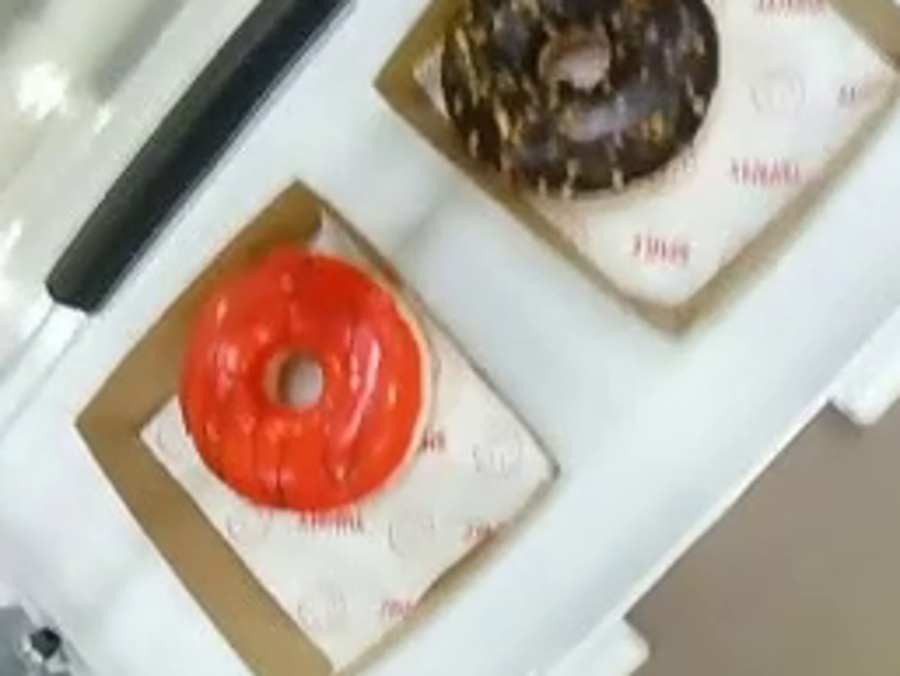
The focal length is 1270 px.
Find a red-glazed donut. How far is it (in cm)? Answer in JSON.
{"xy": [320, 457], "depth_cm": 42.5}
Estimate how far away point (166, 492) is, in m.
0.47
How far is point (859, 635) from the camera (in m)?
0.40
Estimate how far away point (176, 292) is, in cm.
47.6
